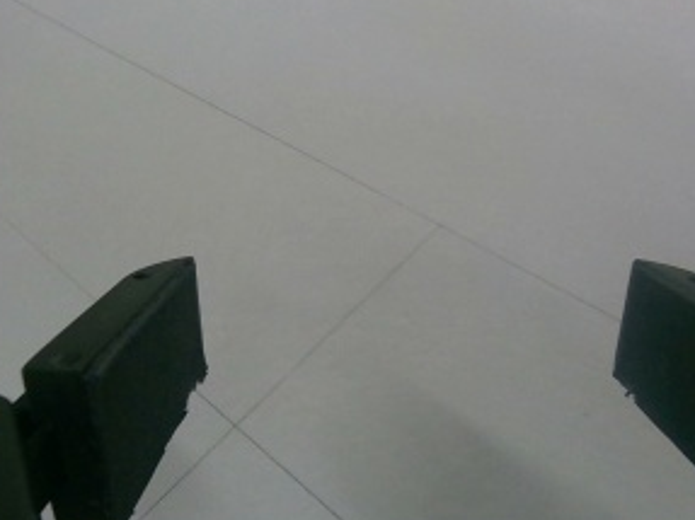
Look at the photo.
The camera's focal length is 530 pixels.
(1) How far away does point (546, 68) sit from the point where this was shot, in m? Tell me briefly.
Solution: Point (546, 68) sits about 0.246 meters away.
(2) camera to point (669, 129) distance pls
Report lengths in m. Tell me briefly.
Solution: Close to 0.214 meters.
(3) Estimate the depth separation of point (98, 6) relative to point (88, 281). Report lengths in m. Tell me briefly.
Solution: Close to 0.133 meters.
